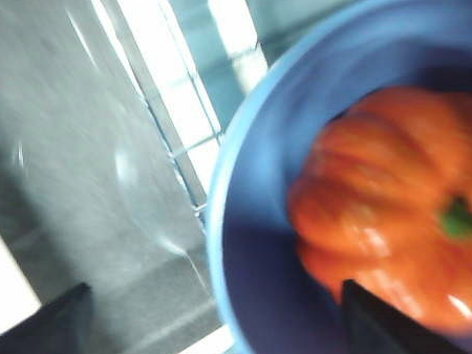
Relative to the end effector, the orange pumpkin at 407,206 falls on the right.
Measured along the approach axis, the fingertips are short of the orange pumpkin at 407,206 by 2.1 inches.
In the end effector frame, the vertical misalignment between the approach axis and the orange pumpkin at 407,206 is 0.1 inches up.
